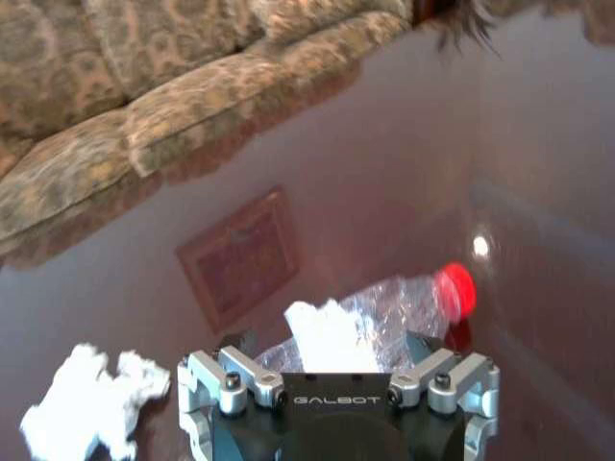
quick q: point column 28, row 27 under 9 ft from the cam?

yes

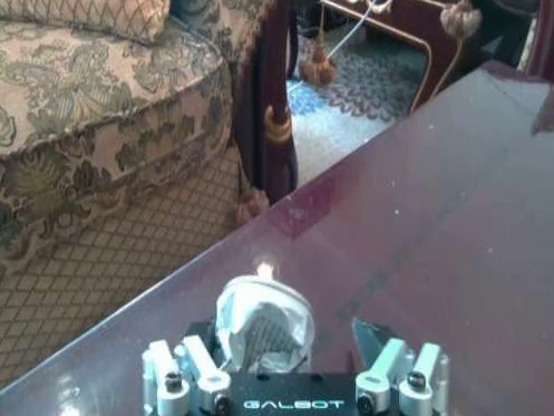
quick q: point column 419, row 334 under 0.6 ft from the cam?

no

